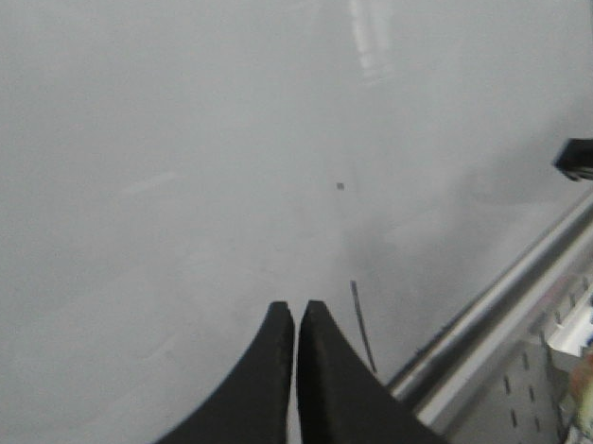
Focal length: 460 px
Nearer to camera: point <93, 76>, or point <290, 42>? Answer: point <93, 76>
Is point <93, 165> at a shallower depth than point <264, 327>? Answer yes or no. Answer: No
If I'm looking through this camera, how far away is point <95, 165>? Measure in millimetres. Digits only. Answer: 208
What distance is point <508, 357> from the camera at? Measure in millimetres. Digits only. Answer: 456
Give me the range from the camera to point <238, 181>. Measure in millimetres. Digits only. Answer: 253
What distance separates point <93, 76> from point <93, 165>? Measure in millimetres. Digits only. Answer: 40
